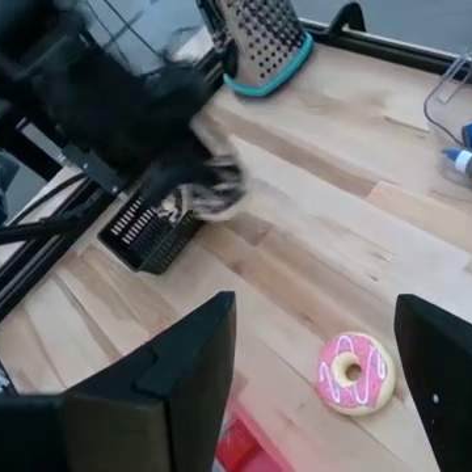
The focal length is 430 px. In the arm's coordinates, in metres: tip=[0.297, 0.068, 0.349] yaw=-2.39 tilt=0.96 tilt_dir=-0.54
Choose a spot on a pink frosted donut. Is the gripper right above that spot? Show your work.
Pink frosted donut: pixel (357, 395)
Going straight down, the gripper lands at: (430, 446)
Gap right in the image ≈ -0.060 m
Gap up in the image ≈ 0.045 m
Image right, in the arm's axes = (cos(yaw), sin(yaw)) = (cos(-2.39), sin(-2.39)) = (-0.731, -0.683)
Image up, in the arm's axes = (-sin(yaw), cos(yaw)) = (0.683, -0.731)
Move = gap right × image right + gap up × image up = -0.060 × (-0.731, -0.683) + 0.045 × (0.683, -0.731) = (0.075, 0.008) m
Goal = tip + move = (0.297, 0.068) + (0.075, 0.008) = (0.372, 0.076) m
Length of the move = √(0.075² + 0.008²) = 0.075 m
Lined up (within 0.02 m)? 0.075 ≥ 0.02, so no
